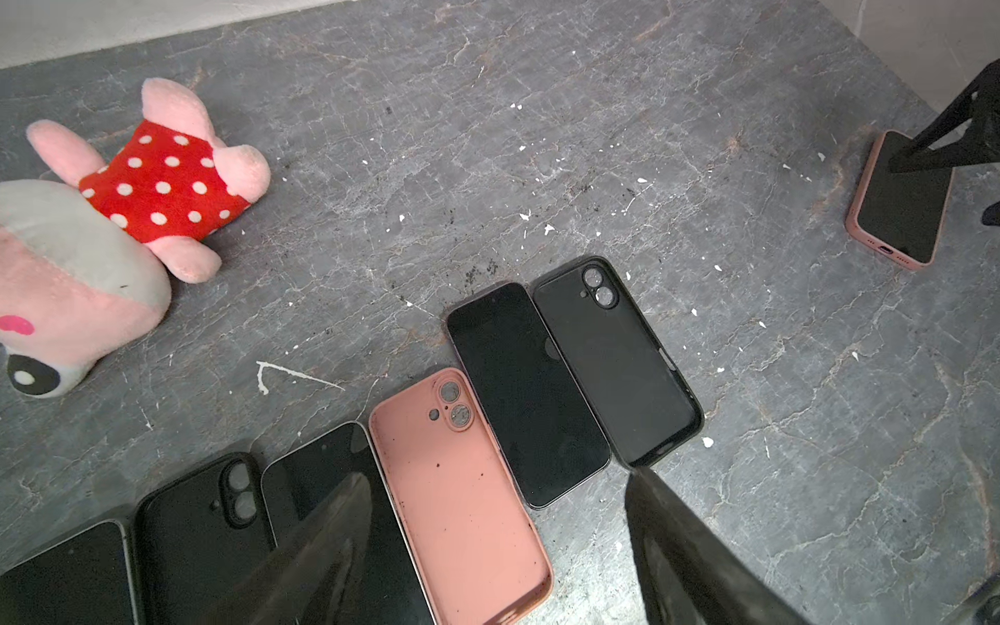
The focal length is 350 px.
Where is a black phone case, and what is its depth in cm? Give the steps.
Position in the image: (196, 554)
Opposite edges: (135, 552), (269, 528)
Size in the image = sqrt((269 - 135)^2 + (552 - 528)^2) = 136 px
Real size ≈ 8.1 cm
Depth = focal length * real size / size in the image = 350 * 8.1 / 136 = 20.8 cm
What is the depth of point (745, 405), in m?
0.273
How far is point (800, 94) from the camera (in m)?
0.407
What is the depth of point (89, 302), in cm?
21.9
